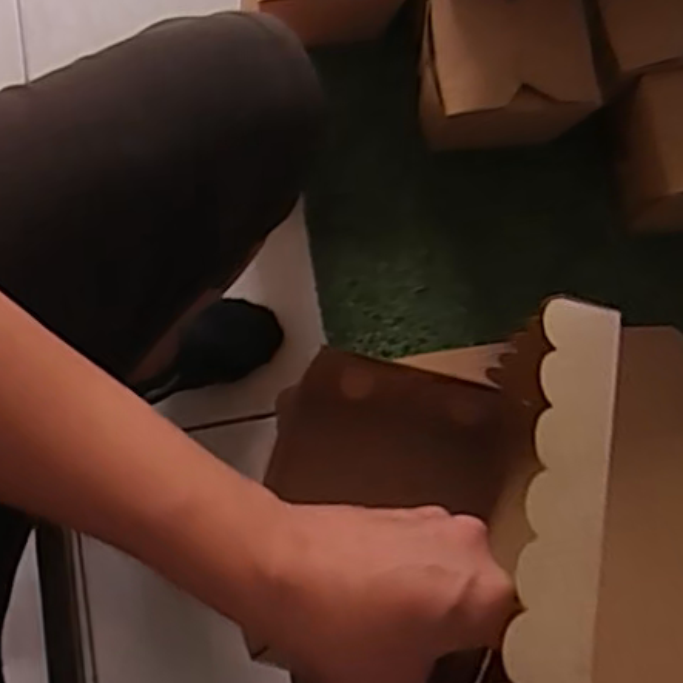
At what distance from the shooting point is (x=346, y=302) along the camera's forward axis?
0.588m

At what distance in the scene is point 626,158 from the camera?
0.606 m

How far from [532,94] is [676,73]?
0.318 ft

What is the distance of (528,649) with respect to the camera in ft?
1.140

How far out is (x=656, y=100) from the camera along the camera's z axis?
22.91 inches

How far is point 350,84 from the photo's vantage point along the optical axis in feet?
1.908

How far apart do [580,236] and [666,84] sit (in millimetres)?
111

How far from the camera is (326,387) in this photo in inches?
21.28

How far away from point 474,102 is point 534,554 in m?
0.296

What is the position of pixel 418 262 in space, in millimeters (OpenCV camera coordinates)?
(51, -54, 606)

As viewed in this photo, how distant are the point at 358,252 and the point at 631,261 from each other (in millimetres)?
185

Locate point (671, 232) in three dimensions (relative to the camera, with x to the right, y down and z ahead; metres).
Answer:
(0.219, -0.075, 0.624)

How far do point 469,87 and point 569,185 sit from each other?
11.9 centimetres

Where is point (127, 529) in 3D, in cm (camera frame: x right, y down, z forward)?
(-8.8, 7.7, 36.2)

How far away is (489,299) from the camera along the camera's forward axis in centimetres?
61.6

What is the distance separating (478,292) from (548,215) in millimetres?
72

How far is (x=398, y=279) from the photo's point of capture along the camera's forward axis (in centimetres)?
60.1

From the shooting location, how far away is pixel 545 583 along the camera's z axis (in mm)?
355
